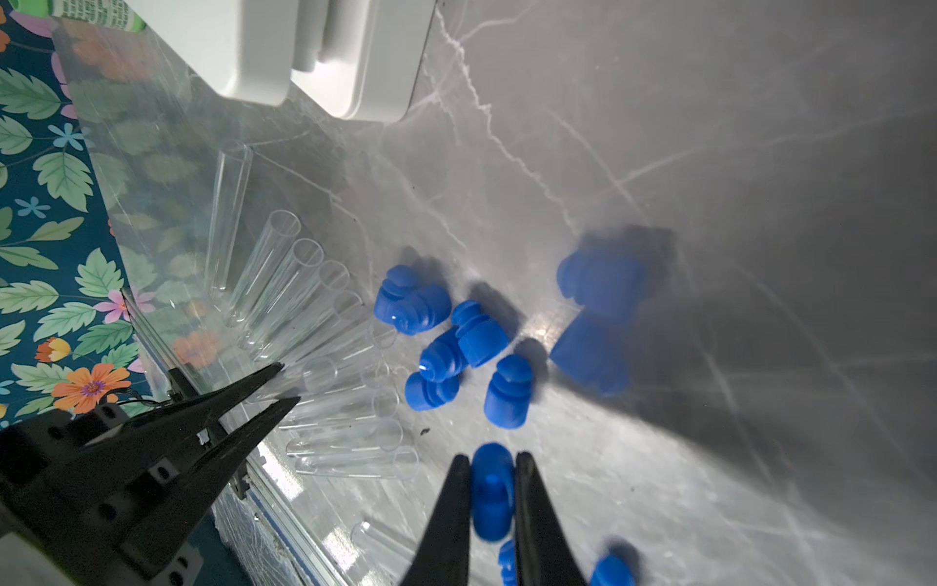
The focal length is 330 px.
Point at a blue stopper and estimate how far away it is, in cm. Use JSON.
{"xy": [512, 381], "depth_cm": 11.0}
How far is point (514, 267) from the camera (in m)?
0.110
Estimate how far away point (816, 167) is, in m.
0.065
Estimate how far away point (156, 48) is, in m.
0.225
